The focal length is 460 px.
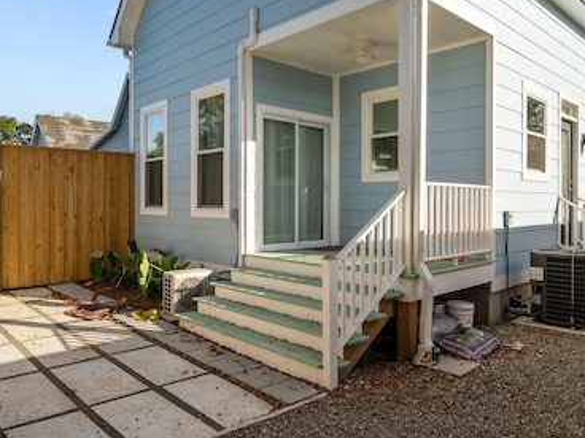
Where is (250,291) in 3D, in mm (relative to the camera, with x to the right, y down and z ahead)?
(-447, 779, 4986)

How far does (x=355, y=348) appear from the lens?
386 centimetres

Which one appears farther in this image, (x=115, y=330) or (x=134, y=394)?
(x=115, y=330)

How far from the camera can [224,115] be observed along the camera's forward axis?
6132mm

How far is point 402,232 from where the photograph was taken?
423cm

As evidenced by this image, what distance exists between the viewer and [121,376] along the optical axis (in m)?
3.81

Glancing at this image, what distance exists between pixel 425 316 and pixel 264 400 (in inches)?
63.1

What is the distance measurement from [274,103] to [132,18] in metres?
3.96

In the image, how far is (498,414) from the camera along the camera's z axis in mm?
3078

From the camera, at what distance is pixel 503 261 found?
18.0ft

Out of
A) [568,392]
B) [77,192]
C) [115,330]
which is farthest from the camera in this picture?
[77,192]

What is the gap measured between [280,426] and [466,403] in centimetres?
135

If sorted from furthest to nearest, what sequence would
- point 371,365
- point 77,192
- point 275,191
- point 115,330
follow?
point 77,192 > point 275,191 > point 115,330 > point 371,365

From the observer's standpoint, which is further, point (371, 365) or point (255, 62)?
point (255, 62)

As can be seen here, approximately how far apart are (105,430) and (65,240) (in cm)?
535

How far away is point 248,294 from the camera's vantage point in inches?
195

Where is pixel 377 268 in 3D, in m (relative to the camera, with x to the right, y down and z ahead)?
(0.74, 0.43, 3.98)

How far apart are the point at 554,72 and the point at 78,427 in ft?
22.9

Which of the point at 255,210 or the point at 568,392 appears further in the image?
the point at 255,210

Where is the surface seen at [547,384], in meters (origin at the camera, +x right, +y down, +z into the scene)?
(2.01, 1.31, 3.58)

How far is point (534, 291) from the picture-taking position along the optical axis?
18.1 ft

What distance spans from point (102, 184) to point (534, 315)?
686 cm

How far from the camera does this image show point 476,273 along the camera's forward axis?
4944 mm
